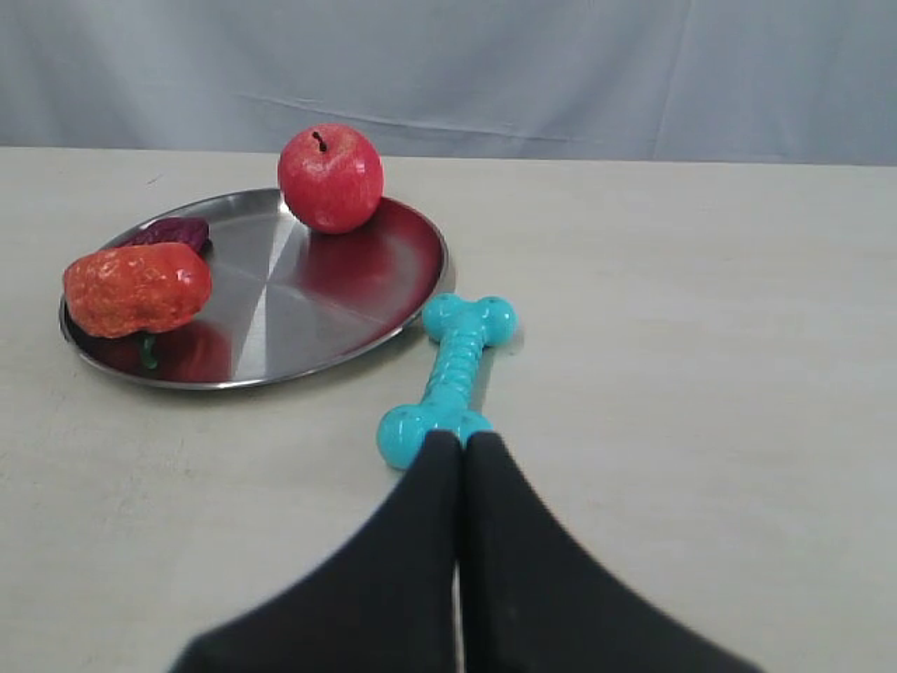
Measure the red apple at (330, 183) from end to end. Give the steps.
True size ~ 8.4 cm
Edge pixels: (330, 124), (330, 233)
Apparent size = 233 - 124 = 109 px
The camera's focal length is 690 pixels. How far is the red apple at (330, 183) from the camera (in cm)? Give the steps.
Distance from the camera = focal length * true size / apparent size = 690 * 8.4 / 109 = 53.2 cm
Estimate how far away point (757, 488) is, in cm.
34.1
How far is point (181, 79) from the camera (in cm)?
107.4
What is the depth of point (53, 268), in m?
0.545
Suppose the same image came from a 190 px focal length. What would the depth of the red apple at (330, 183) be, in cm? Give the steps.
Distance from the camera = focal length * true size / apparent size = 190 * 8.4 / 109 = 14.6 cm
